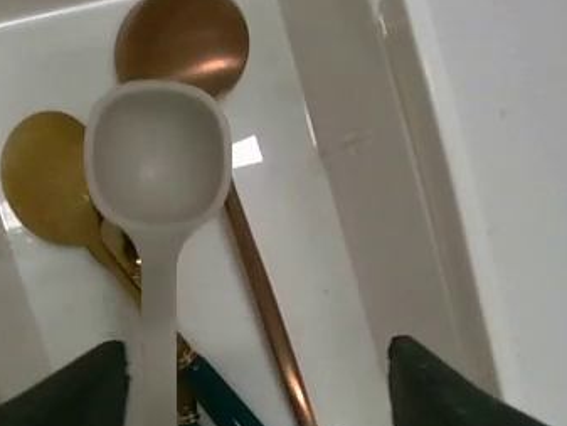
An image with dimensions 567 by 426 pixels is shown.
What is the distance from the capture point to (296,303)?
25.8 cm

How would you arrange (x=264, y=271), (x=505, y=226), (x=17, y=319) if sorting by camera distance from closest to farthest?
(x=17, y=319)
(x=264, y=271)
(x=505, y=226)

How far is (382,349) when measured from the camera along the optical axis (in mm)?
260

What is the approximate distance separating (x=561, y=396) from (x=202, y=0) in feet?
0.73

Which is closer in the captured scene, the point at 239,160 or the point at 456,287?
the point at 456,287

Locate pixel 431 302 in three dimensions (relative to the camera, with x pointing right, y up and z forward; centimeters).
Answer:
(4.7, -2.8, 20.8)

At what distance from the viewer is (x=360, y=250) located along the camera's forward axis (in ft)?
0.84

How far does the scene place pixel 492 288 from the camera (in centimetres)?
18.2

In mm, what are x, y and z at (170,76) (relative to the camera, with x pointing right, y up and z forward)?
(-40, 48, 239)

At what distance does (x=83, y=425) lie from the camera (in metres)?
0.12

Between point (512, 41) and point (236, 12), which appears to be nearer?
point (236, 12)

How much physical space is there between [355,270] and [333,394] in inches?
1.98

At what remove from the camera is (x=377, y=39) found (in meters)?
0.20

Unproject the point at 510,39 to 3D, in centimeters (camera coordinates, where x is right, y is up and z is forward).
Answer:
(9.7, 7.3, 28.9)

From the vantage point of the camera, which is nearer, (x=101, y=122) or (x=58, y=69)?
(x=101, y=122)

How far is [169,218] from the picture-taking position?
0.22 m

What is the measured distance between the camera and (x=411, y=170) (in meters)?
0.20

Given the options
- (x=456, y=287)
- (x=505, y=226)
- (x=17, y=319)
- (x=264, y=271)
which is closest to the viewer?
(x=456, y=287)

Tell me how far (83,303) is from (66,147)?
5.6 centimetres

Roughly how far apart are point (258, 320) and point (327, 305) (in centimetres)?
2.8

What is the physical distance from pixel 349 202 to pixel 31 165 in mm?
114

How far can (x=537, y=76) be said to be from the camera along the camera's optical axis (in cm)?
29.1
